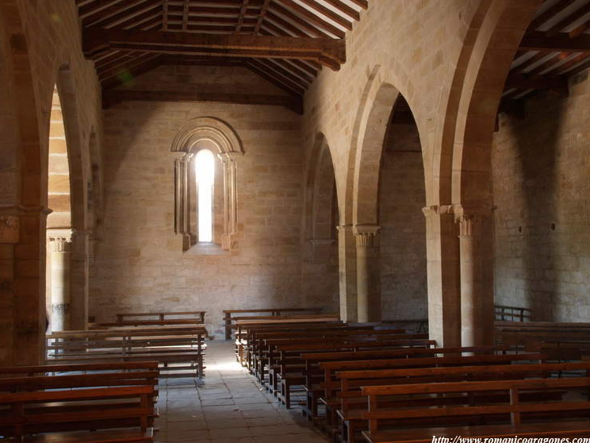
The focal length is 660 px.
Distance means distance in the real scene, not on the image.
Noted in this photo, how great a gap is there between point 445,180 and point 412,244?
8535 millimetres

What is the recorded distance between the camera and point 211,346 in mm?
13908

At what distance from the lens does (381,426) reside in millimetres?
5071

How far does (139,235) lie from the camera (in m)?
15.1

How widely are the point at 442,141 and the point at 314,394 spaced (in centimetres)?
317

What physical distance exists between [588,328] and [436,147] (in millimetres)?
3832

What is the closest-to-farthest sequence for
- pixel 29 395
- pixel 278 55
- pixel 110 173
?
pixel 29 395 < pixel 278 55 < pixel 110 173

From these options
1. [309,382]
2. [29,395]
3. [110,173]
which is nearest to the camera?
[29,395]

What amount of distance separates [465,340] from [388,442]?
3798mm

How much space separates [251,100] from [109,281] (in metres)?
5.28

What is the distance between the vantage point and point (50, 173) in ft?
35.2

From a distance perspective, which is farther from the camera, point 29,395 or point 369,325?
point 369,325

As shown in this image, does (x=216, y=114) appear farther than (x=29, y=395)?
Yes

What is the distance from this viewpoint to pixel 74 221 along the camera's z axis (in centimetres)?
1100

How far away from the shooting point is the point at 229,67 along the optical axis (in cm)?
1554

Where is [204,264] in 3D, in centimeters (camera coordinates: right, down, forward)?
(-210, 100, 1532)

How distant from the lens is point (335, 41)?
11752 millimetres

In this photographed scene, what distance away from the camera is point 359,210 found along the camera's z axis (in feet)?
38.2

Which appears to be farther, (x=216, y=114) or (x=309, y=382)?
(x=216, y=114)

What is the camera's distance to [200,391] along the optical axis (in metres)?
8.54

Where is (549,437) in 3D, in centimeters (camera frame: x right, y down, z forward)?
(154, 130, 400)

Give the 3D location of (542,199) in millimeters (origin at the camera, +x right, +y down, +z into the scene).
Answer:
(4794, -423, 12823)

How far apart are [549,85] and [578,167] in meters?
1.54
